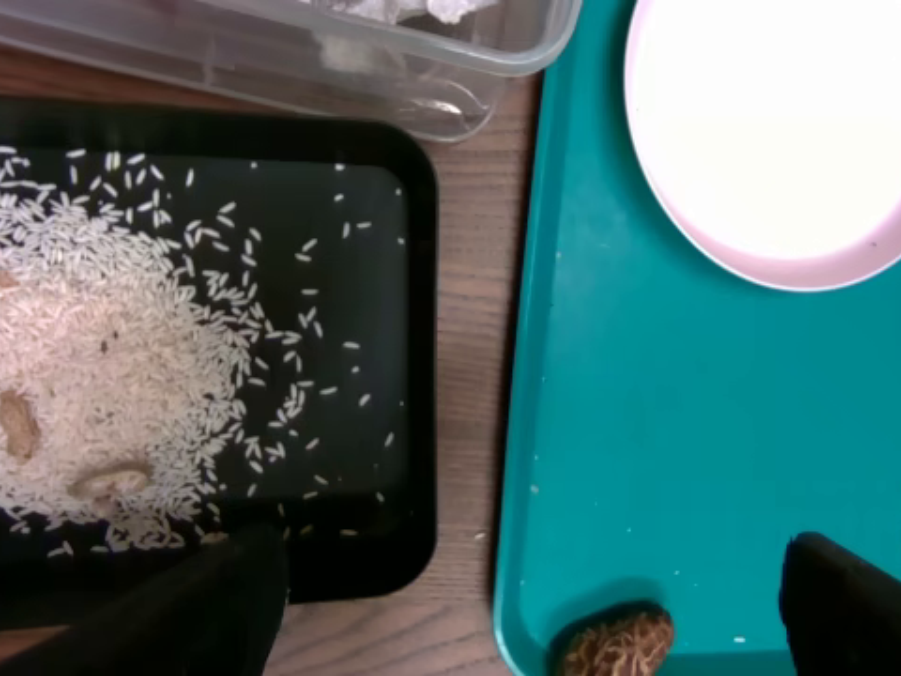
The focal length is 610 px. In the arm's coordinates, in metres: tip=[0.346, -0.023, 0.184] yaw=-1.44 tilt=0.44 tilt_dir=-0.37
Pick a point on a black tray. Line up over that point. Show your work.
Black tray: pixel (6, 588)
Spot straight below the gripper: (442, 381)
Gap right in the image ~ -0.174 m
Gap up in the image ~ -0.079 m
Image right, in the arm's axes = (cos(yaw), sin(yaw)) = (cos(-1.44), sin(-1.44)) = (0.130, -0.991)
Image up, in the arm's axes = (-sin(yaw), cos(yaw)) = (0.991, 0.130)
Move = gap right * image right + gap up * image up = -0.174 * (0.130, -0.991) + (-0.079) * (0.991, 0.130) = (-0.101, 0.162) m
New position = tip + move = (0.346, -0.023) + (-0.101, 0.162) = (0.245, 0.139) m
Distance to move = sqrt((-0.101)**2 + 0.162**2) = 0.191 m
Lined up before the move (within 0.02 m)? 0.191 >= 0.02, so no
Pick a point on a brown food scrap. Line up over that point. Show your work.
Brown food scrap: pixel (15, 415)
Spot straight below the gripper: (442, 381)
Gap right in the image ~ -0.168 m
Gap up in the image ~ -0.009 m
Image right, in the arm's axes = (cos(yaw), sin(yaw)) = (cos(-1.44), sin(-1.44)) = (0.130, -0.991)
Image up, in the arm's axes = (-sin(yaw), cos(yaw)) = (0.991, 0.130)
Move = gap right * image right + gap up * image up = -0.168 * (0.130, -0.991) + (-0.009) * (0.991, 0.130) = (-0.031, 0.165) m
New position = tip + move = (0.346, -0.023) + (-0.031, 0.165) = (0.315, 0.142) m
Distance to move = sqrt((-0.031)**2 + 0.165**2) = 0.168 m
Lined up before the move (within 0.02 m)? 0.168 >= 0.02, so no
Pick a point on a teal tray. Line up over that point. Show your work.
Teal tray: pixel (725, 400)
Spot straight below the gripper: (442, 381)
Gap right in the image ~ 0.143 m
Gap up in the image ~ -0.012 m
Image right, in the arm's axes = (cos(yaw), sin(yaw)) = (cos(-1.44), sin(-1.44)) = (0.130, -0.991)
Image up, in the arm's axes = (-sin(yaw), cos(yaw)) = (0.991, 0.130)
Move = gap right * image right + gap up * image up = 0.143 * (0.130, -0.991) + (-0.012) * (0.991, 0.130) = (0.007, -0.143) m
New position = tip + move = (0.346, -0.023) + (0.007, -0.143) = (0.353, -0.166) m
Distance to move = sqrt(0.007**2 + (-0.143)**2) = 0.143 m
Lined up before the move (within 0.02 m)? 0.143 >= 0.02, so no
